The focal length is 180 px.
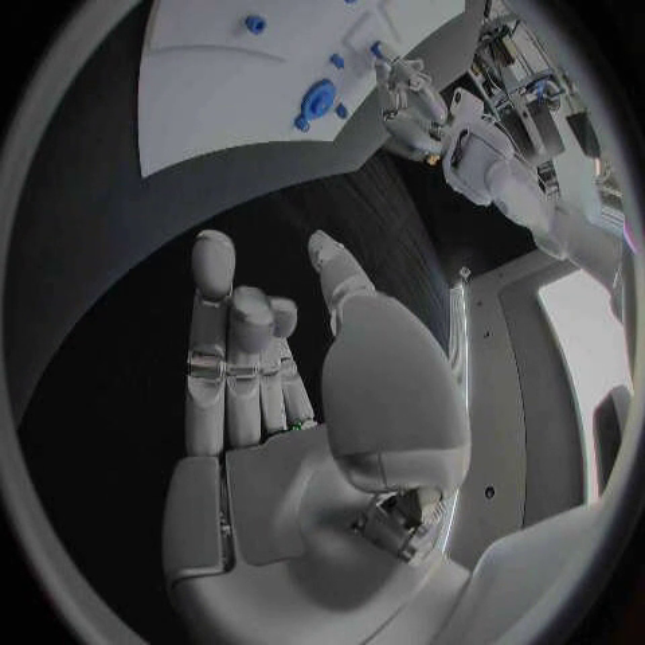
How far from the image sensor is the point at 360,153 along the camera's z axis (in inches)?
21.64

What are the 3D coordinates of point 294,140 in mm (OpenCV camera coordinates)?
(-41, -266, 267)

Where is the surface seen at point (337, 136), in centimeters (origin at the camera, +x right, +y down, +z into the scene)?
(4.9, -35.7, 34.8)

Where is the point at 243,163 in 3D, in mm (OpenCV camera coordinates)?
(-116, -200, 230)

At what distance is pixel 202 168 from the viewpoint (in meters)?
0.18

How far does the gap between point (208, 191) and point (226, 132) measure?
9.1 cm

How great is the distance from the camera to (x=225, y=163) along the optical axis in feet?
0.66

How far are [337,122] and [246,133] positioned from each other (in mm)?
218

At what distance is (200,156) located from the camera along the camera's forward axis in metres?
0.16

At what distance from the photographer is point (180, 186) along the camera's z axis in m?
0.17

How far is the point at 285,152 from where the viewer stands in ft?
0.93

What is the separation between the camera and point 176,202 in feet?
0.60

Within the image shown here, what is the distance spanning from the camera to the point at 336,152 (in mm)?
424

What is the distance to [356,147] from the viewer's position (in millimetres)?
475
